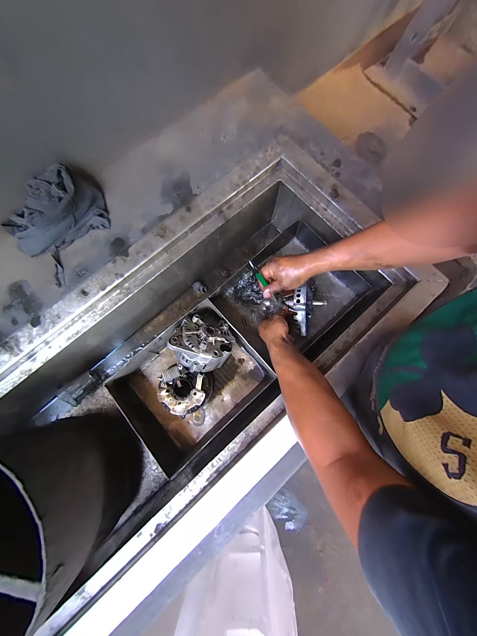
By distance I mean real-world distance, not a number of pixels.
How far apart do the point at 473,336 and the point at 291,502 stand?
1408 mm

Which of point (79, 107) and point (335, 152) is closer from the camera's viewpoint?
point (79, 107)

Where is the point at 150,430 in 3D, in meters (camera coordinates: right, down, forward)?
(-0.205, 0.263, 0.503)

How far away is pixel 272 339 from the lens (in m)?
0.480

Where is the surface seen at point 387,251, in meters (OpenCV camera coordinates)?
(0.258, -0.114, 0.372)

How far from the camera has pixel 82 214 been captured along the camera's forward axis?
1.521 ft

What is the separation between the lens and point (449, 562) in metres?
0.149

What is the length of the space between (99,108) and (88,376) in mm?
624

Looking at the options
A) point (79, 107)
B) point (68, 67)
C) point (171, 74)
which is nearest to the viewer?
point (68, 67)

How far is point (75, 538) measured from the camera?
13.89 inches

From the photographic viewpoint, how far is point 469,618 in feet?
0.421

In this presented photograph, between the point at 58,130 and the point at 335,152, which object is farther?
the point at 335,152

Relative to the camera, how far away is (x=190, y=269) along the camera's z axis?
588mm

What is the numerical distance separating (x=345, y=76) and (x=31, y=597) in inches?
57.21

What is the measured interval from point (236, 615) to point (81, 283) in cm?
114.1

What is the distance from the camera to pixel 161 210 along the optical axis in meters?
0.504

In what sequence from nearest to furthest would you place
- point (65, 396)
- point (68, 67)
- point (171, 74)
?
1. point (68, 67)
2. point (171, 74)
3. point (65, 396)

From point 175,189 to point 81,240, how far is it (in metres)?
0.241

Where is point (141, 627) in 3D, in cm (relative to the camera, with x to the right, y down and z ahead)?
(-15.3, 49.0, 34.1)

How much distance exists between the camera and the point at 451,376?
220 mm

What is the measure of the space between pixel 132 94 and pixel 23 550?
0.839 m

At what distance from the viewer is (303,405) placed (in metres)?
0.337
